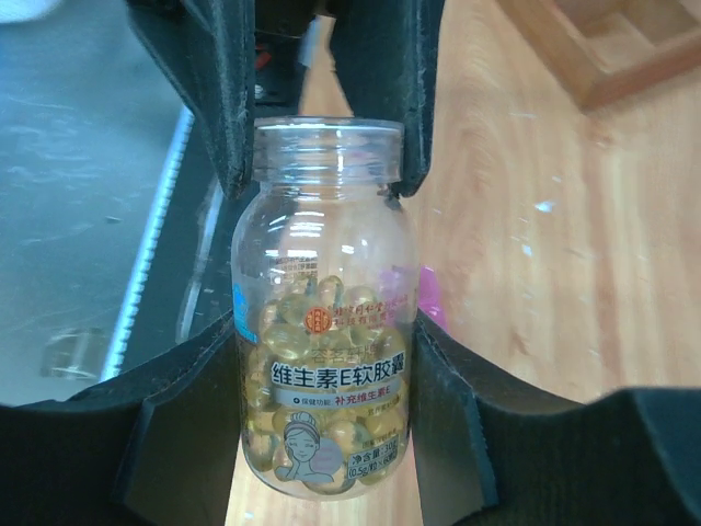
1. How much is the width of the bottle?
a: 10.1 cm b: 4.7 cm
b
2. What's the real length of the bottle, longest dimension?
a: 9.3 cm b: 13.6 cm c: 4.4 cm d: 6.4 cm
a
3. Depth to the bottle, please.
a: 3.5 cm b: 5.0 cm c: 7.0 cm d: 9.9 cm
d
